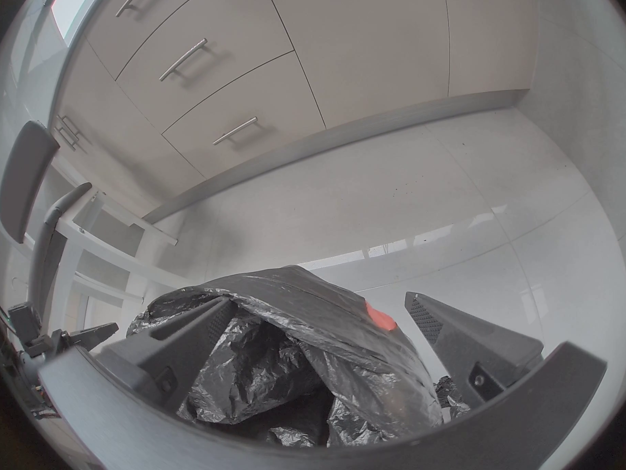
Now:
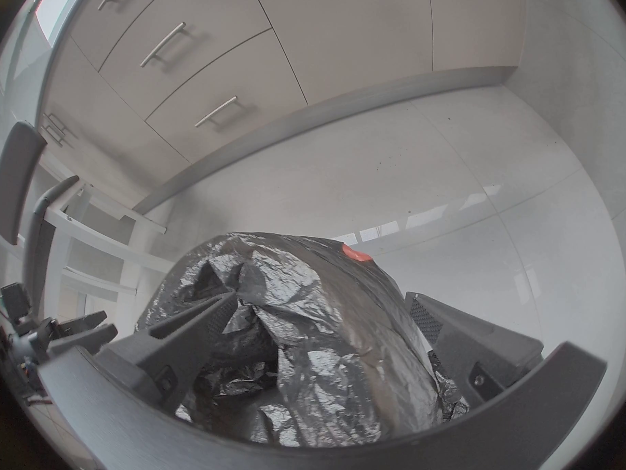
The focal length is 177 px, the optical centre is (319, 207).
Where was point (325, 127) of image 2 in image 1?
[341, 150]
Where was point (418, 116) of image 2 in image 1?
[433, 141]
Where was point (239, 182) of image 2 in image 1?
[254, 201]
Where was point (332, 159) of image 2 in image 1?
[349, 184]
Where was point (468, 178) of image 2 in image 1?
[482, 207]
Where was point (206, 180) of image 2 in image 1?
[219, 195]
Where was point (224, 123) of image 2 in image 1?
[242, 142]
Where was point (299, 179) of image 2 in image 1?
[315, 202]
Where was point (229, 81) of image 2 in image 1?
[249, 102]
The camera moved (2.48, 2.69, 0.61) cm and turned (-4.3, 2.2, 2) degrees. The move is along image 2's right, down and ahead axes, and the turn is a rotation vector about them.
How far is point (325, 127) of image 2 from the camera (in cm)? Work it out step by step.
Match in image 1: (341, 150)
Lens distortion: small
Without the rotation = (341, 150) rotated by (4.3, -2.2, -2) degrees = (332, 135)
Shift in y = 135 − 127 = 8 px, too small to triangulate
Depth by eye ≈ 57.1 cm
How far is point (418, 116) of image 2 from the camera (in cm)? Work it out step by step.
Match in image 1: (433, 141)
Lens distortion: too large to triangulate
Depth by eye ≈ 46.6 cm
